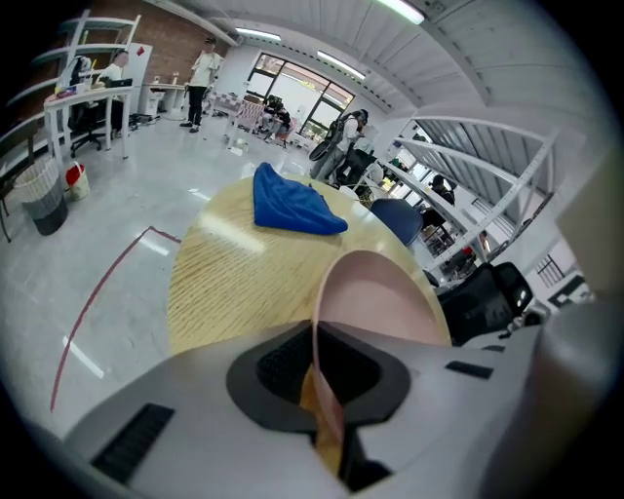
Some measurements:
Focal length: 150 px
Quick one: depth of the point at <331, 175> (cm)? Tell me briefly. Looking through the camera, the point at <331, 175> is about 273.3 centimeters away.
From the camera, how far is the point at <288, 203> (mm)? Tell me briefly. From the lens, the point at <288, 203> is about 218 millimeters away.
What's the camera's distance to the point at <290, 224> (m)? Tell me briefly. From the viewpoint of this photo, the point at <290, 224> is 0.193 meters away.
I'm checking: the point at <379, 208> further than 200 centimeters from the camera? no
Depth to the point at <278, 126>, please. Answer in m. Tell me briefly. The point at <278, 126> has a depth from the camera of 3.099 meters.
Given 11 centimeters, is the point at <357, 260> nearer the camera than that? no
